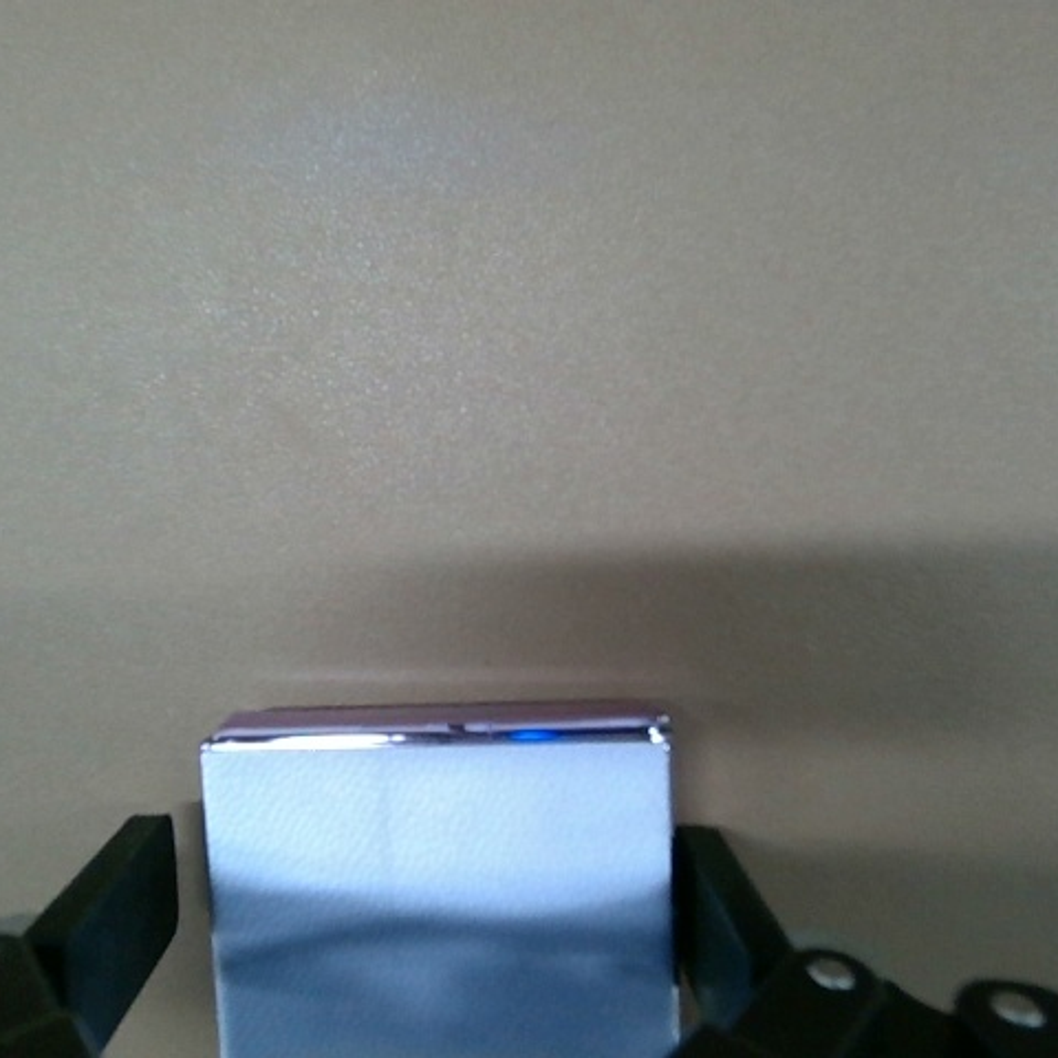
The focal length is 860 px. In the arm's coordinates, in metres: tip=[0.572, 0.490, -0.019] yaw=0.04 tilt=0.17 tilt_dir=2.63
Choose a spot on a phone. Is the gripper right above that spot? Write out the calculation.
Phone: at (444, 876)
Going straight down, the gripper lands at: (434, 842)
Error right in the image ≈ 0.007 m
Error up in the image ≈ 0.007 m, ignoring height (the point only appears below the landing spot because of the viewpoint)
Image right, in the arm's axes = (cos(yaw), sin(yaw)) = (cos(0.04), sin(0.04)) = (0.999, 0.040)
Image up, in the arm's axes = (-sin(yaw), cos(yaw)) = (-0.040, 0.999)
Move = error right × image right + error up × image up = 0.007 × (0.999, 0.040) + 0.007 × (-0.040, 0.999) = (0.007, 0.007) m
Target = tip + move = (0.572, 0.490) + (0.007, 0.007) = (0.579, 0.497) m
Distance to move = √(0.007² + 0.007²) = 0.010 m
Lined up (within 0.02 m)? 0.010 < 0.02, so yes
